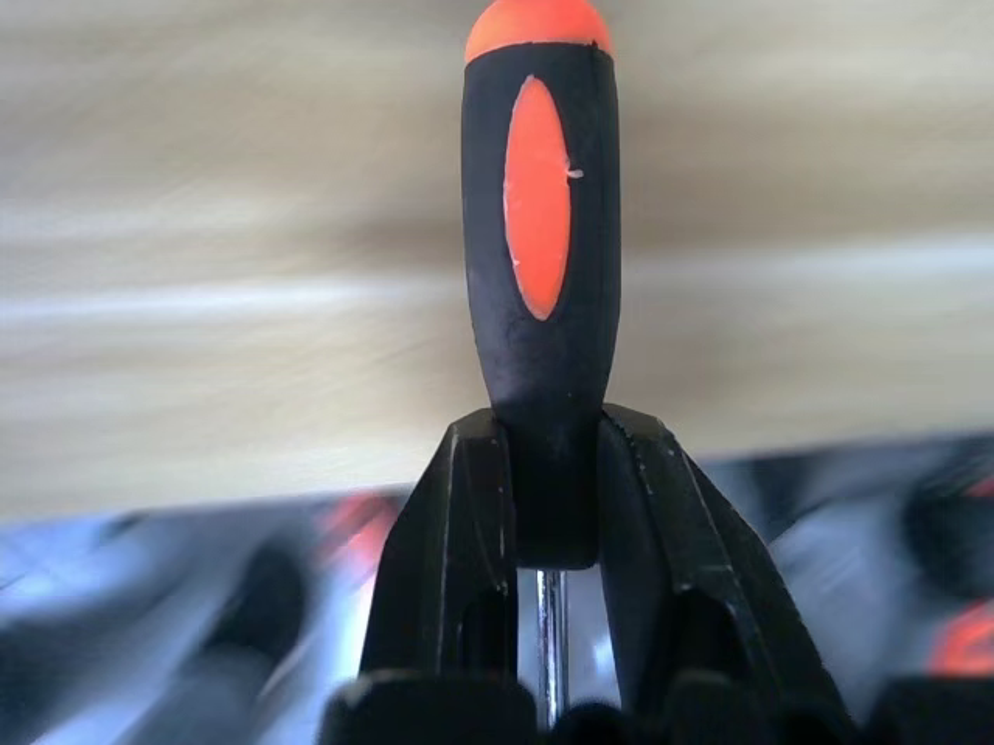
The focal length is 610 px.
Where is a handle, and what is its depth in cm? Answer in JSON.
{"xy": [539, 97], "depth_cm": 8.0}
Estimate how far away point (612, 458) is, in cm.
8.2
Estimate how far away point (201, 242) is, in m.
0.149
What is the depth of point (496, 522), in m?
0.070
